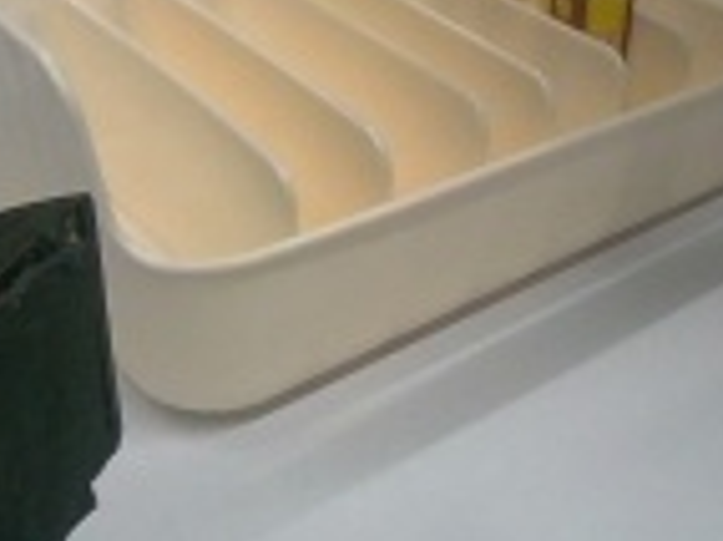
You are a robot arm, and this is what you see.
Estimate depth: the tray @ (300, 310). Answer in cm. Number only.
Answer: 24.7
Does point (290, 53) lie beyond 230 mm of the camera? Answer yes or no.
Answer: yes
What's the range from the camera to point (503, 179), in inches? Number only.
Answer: 10.4
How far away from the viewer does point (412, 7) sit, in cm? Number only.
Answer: 30.9
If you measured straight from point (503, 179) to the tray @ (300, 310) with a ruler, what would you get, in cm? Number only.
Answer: 5.8
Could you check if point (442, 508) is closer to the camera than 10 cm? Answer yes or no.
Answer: no
